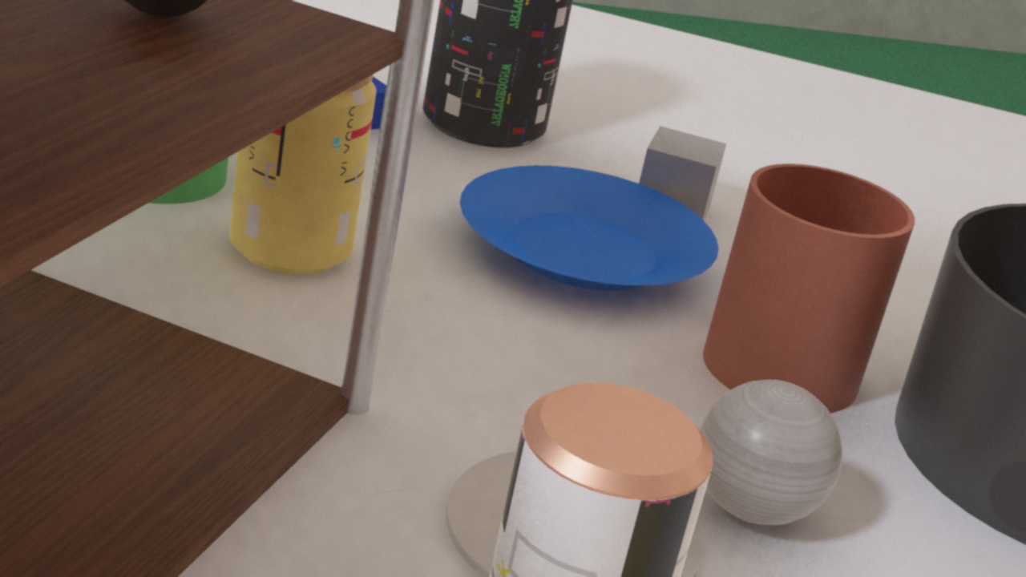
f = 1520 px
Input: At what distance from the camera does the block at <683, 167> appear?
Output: roughly 33.9 inches
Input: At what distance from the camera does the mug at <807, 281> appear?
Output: roughly 26.7 inches
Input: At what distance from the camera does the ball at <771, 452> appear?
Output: roughly 23.2 inches
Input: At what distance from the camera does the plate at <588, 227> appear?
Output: roughly 33.1 inches
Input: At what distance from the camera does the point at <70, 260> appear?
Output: roughly 28.1 inches
